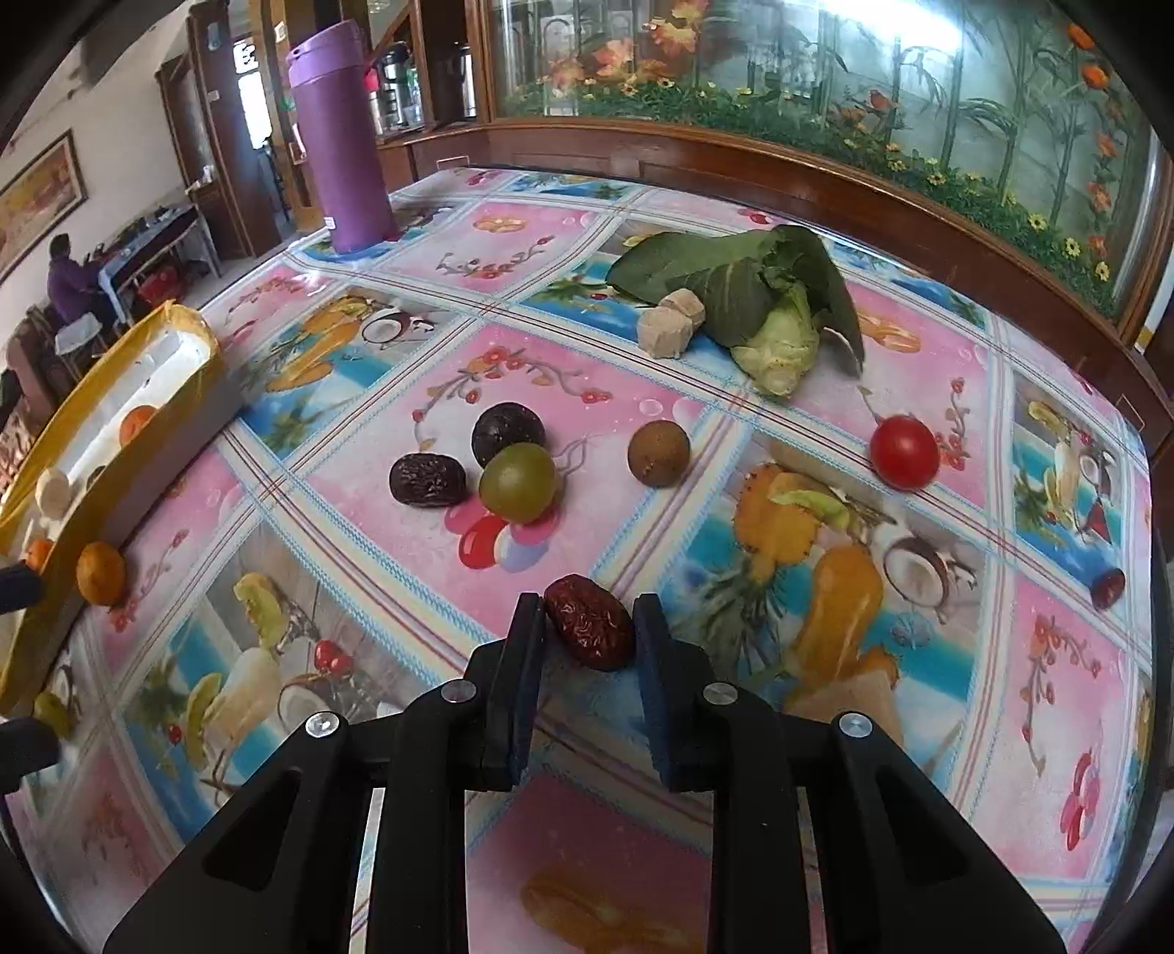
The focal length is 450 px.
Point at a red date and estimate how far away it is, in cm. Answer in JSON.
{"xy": [588, 630], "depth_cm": 11.5}
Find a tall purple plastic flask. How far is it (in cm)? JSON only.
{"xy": [340, 139], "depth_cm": 24.2}
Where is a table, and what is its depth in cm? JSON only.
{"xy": [836, 410], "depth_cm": 18.3}
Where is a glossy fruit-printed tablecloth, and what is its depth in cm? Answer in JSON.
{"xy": [807, 514], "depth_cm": 15.1}
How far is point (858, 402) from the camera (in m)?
0.186
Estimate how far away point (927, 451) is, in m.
0.138
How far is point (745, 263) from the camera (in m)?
0.173
